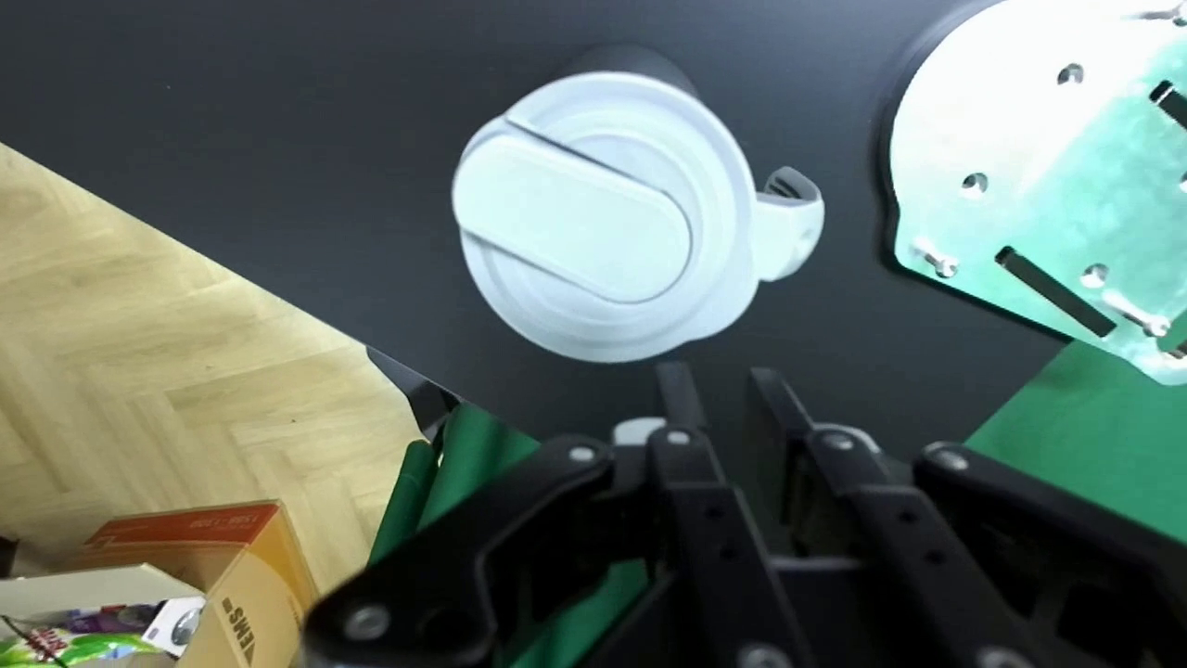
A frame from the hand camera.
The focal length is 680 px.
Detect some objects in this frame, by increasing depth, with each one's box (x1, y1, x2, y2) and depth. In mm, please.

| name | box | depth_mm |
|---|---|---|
| white lidded mug | [452, 45, 824, 363] | 194 |
| metal plate | [888, 0, 1187, 384] | 395 |
| green fabric roll | [967, 343, 1187, 541] | 504 |
| green fabric roll | [368, 441, 437, 564] | 768 |
| cardboard box | [0, 502, 315, 668] | 1365 |

